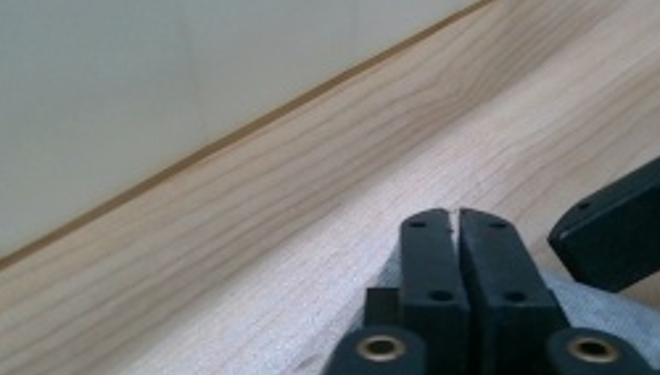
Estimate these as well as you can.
How much deeper does the spot at pixel column 233, row 167 sit in the image than the grey cloth near column 627, row 320, in mm? Roughly is fine.
78 mm
From the spot at pixel column 524, row 51, how far is the grey cloth near column 627, row 320, in mm? Roughly is fine.
144 mm
What's the range from the camera to the spot at pixel column 339, row 231, in mm? Roughly is fine.
151 mm
Is the spot at pixel column 6, row 180 further away from the camera than the spot at pixel column 397, row 30?
no
